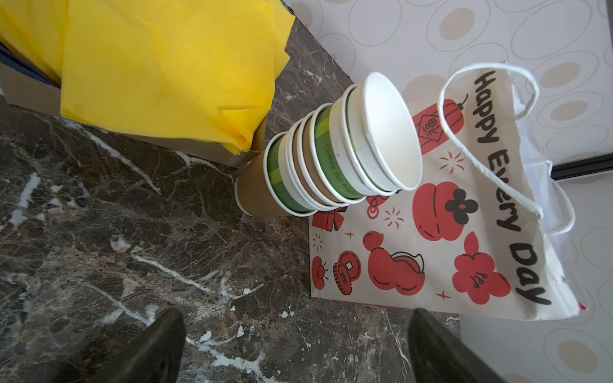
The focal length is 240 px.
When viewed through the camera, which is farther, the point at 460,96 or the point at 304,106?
the point at 304,106

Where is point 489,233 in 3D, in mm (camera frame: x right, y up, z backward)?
(157, -34, -218)

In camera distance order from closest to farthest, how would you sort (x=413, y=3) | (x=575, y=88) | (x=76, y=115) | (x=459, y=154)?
(x=76, y=115)
(x=459, y=154)
(x=413, y=3)
(x=575, y=88)

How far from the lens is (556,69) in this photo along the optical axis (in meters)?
0.52

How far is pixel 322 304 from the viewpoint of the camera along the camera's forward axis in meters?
0.36

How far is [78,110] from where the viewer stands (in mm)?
157

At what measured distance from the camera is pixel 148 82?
20.8 centimetres

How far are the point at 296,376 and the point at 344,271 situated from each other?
0.14m

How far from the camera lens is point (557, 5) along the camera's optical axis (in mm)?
435

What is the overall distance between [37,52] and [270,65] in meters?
0.21

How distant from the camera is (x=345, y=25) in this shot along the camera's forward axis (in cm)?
51.8

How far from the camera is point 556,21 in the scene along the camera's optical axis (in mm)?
454

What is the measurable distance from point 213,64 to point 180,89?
0.05m

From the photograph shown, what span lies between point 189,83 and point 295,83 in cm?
22.6

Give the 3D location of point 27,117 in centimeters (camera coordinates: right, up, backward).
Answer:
(-22.8, 5.7, -18.6)

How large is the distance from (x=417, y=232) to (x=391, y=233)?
1.09 inches

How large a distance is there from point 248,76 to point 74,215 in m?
0.21

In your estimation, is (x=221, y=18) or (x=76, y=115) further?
(x=221, y=18)

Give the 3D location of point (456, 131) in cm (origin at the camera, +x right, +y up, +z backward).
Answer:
(15.2, 5.7, -25.2)

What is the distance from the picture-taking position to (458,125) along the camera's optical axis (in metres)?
0.25

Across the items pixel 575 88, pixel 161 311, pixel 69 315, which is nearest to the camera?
pixel 69 315

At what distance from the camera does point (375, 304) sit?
0.28 meters

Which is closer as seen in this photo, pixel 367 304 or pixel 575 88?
pixel 367 304
